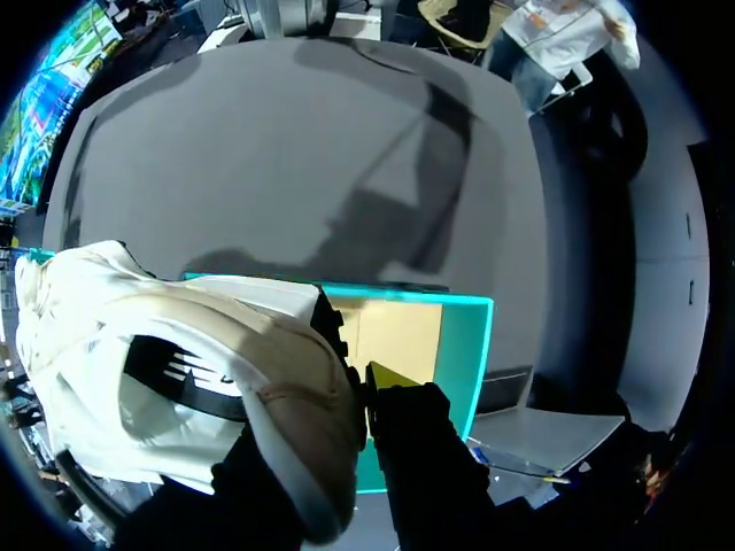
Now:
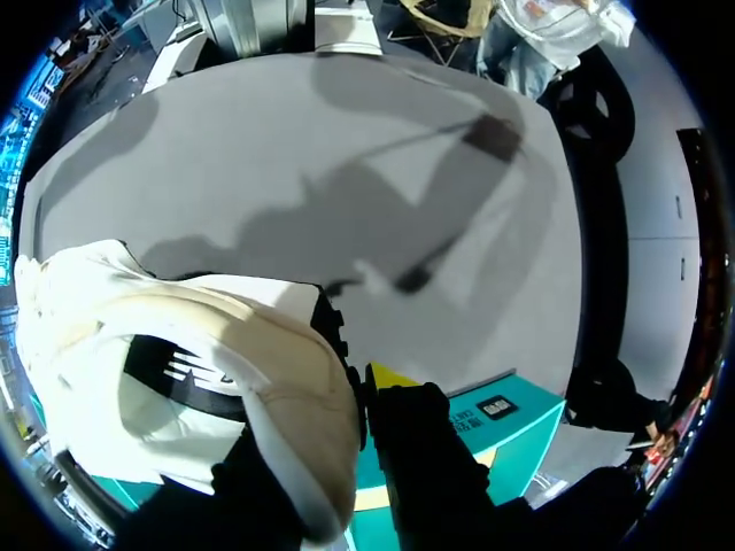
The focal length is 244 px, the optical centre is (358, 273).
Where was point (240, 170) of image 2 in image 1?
[237, 98]
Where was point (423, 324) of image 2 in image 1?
[331, 199]
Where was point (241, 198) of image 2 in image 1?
[232, 112]
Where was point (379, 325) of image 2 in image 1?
[294, 192]
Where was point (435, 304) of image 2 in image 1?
[346, 186]
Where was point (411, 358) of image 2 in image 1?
[316, 227]
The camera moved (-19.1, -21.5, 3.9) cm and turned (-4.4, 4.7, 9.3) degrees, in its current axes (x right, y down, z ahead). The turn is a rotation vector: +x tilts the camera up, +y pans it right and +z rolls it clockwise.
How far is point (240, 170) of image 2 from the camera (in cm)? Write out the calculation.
Match in image 1: (237, 98)
Lens distortion: too large to triangulate
Depth by eye ≈ 28.3 cm
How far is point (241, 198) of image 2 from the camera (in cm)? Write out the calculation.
Match in image 1: (232, 112)
Lens distortion: too large to triangulate
Depth by eye ≈ 28.6 cm
